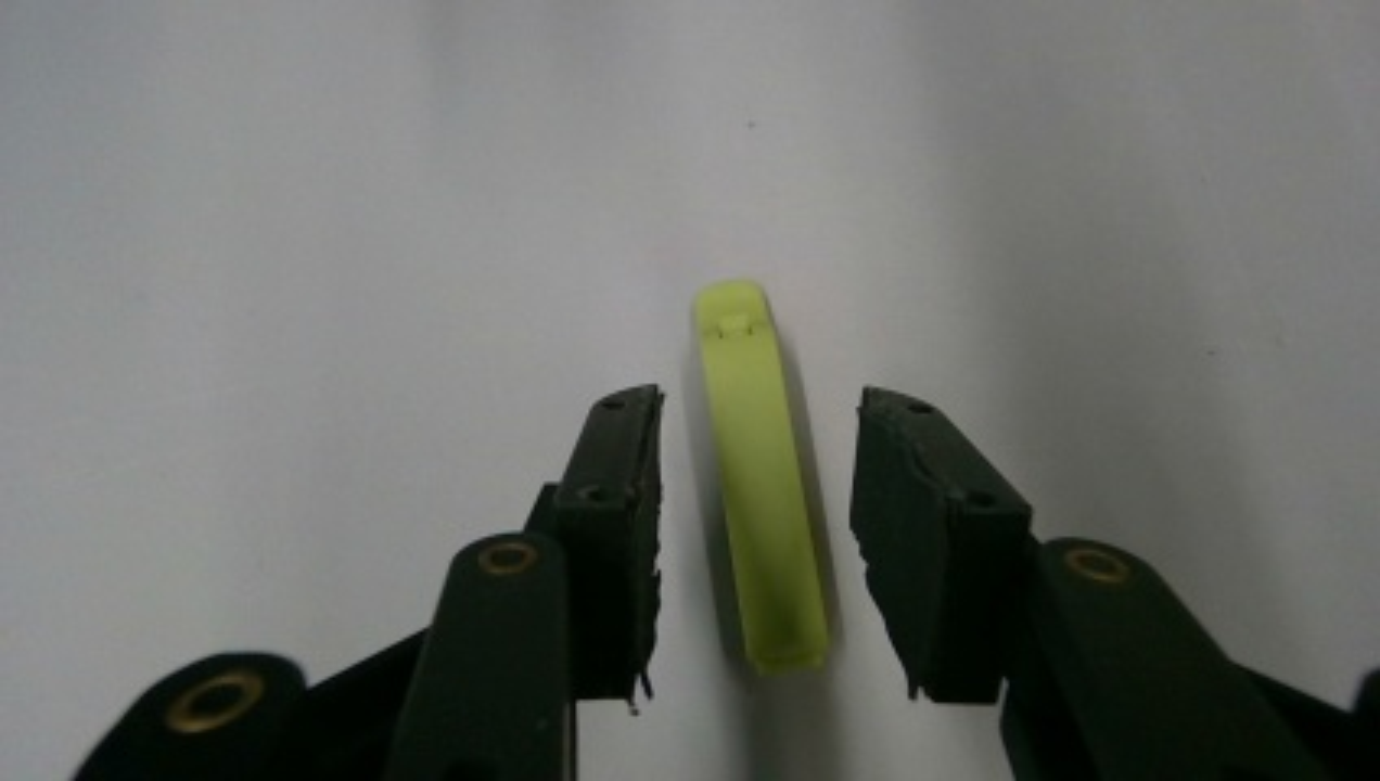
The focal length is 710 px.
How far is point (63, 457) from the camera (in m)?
0.13
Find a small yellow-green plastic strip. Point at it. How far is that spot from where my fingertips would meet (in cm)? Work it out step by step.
Where the fingertips would meet: pixel (745, 431), depth: about 11.2 cm
Small yellow-green plastic strip: pixel (756, 489), depth: about 11.6 cm
Ahead = object depth - fingertip depth = 11.6 - 11.2 = 0.4 cm
Right of the fingertips: about 0.2 cm
Down from the fingertips: about 1.0 cm
Distance = sqrt(ahead^2 + right^2 + down^2) = sqrt(0.4^2 + 0.2^2 + 1.0^2) = 1.1 cm
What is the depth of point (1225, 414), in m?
0.13
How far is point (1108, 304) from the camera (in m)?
0.13
